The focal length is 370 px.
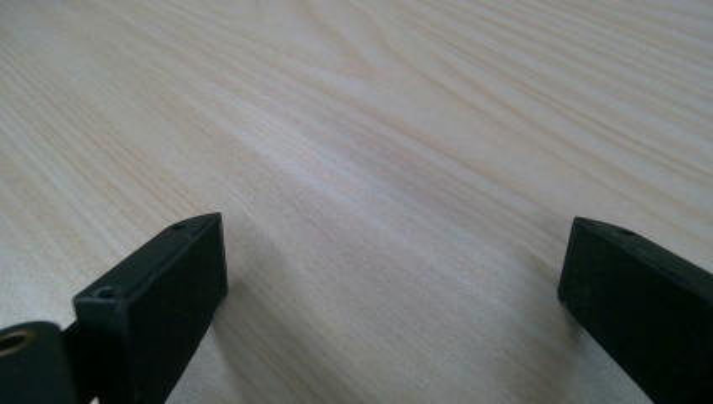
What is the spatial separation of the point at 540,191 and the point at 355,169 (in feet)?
0.185

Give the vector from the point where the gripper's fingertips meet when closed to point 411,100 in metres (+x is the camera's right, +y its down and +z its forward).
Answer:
(0.011, -0.042, 0.016)

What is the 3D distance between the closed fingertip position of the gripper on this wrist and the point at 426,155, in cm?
2.6

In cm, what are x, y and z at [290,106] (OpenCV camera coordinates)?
(-2.3, -3.3, 12.8)

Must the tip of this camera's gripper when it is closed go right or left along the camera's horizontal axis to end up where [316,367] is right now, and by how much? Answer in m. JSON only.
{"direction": "left", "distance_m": 0.018}

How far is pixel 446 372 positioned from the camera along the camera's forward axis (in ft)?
0.285

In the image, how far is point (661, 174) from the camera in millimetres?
112

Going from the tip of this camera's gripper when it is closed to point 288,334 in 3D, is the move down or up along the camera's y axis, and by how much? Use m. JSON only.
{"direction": "down", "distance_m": 0.027}

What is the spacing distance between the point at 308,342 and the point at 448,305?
37mm

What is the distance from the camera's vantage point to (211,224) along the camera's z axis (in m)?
0.074

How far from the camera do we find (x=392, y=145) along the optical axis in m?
0.119

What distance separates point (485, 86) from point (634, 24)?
0.074m

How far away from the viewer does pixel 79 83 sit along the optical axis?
0.135 m

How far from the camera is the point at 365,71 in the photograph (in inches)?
5.32

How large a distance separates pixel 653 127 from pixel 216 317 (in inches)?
5.84

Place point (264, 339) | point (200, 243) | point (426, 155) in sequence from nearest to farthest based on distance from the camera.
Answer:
1. point (200, 243)
2. point (264, 339)
3. point (426, 155)

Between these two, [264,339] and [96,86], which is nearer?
[264,339]

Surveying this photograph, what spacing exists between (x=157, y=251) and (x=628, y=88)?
155 millimetres

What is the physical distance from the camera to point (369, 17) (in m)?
0.150

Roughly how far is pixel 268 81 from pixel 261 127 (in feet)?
0.069

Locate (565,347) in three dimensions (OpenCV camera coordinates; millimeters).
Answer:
(51, 36, 89)

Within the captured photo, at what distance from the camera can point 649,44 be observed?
0.140m

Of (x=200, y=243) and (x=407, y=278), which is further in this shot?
(x=407, y=278)

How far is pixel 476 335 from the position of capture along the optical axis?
0.297 feet

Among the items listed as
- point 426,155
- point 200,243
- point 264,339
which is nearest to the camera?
point 200,243

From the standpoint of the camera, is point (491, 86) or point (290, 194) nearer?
point (290, 194)

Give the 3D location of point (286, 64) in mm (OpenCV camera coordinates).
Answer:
(-26, -52, 138)
